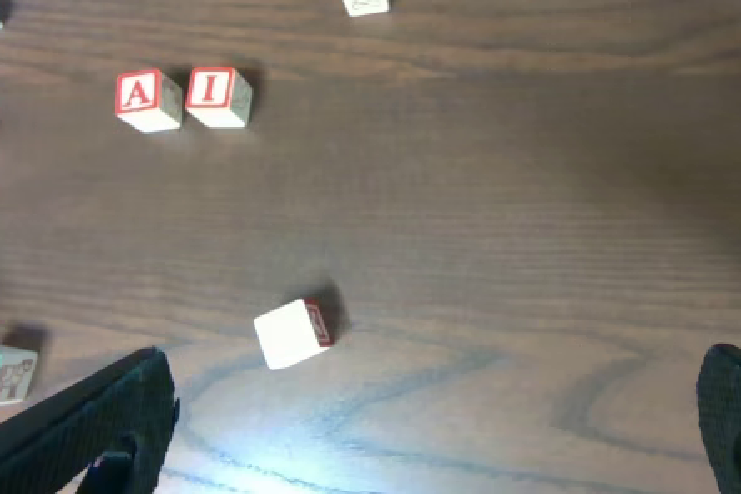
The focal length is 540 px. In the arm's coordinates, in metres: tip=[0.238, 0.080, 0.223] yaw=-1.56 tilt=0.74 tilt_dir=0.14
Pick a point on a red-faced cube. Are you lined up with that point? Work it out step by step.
Red-faced cube: pixel (219, 90)
Spot straight below the gripper: (473, 371)
Offset right in the picture ≈ -0.159 m
Offset up in the picture ≈ 0.171 m
Picture right, in the arm's axes = (cos(yaw), sin(yaw)) = (cos(-1.56), sin(-1.56)) = (0.011, -1.000)
Picture up, in the arm's axes = (-sin(yaw), cos(yaw)) = (1.000, 0.011)
Move = offset right · picture right + offset up · picture up = -0.159 · (0.011, -1.000) + 0.171 · (1.000, 0.011) = (0.169, 0.161) m
Target = tip + move = (0.238, 0.080) + (0.169, 0.161) = (0.407, 0.241) m
Distance to move = √(0.169² + 0.161²) = 0.233 m
Lined up (within 0.02 m)? 0.233 ≥ 0.02, so no
